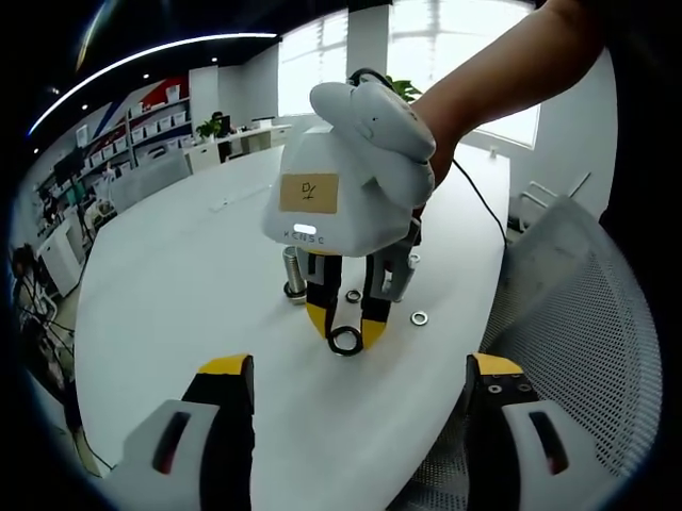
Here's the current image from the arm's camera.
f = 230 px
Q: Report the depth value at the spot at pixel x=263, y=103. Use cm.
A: Looks like 332.5 cm.
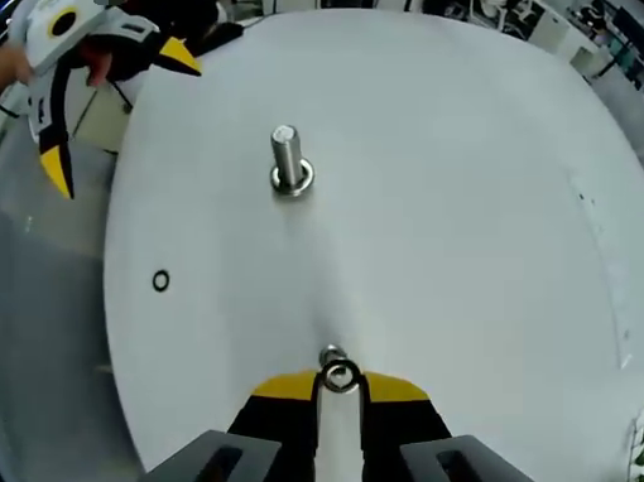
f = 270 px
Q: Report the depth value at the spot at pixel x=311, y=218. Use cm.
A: Looks like 21.7 cm.
